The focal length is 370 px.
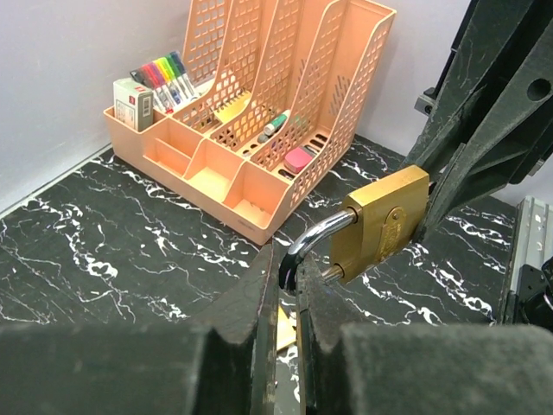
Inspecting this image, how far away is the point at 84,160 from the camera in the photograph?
656 mm

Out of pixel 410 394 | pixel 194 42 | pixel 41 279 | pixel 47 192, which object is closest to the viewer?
pixel 410 394

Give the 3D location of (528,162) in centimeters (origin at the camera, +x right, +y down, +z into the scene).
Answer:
(13.3, -2.4, 19.1)

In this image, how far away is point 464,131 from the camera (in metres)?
0.17

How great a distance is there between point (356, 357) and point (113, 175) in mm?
676

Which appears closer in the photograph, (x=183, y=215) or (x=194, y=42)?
(x=183, y=215)

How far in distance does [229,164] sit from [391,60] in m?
0.38

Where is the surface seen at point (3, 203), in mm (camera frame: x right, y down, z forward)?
(-408, -6, 570)

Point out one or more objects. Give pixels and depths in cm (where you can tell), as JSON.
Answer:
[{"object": "curved steel shackle", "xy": [316, 235], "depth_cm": 13.6}, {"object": "orange organizer", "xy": [277, 130]}]

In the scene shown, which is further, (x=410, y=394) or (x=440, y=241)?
(x=440, y=241)

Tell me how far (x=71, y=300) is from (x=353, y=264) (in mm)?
460

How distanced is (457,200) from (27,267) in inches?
21.49

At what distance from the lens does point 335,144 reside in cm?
66.9

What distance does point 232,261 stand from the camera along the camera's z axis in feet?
1.83

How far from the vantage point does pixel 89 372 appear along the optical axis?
0.03 metres

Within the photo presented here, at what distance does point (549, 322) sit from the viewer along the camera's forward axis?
0.49m

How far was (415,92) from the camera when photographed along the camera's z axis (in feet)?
2.37

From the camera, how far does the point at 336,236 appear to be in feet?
0.50
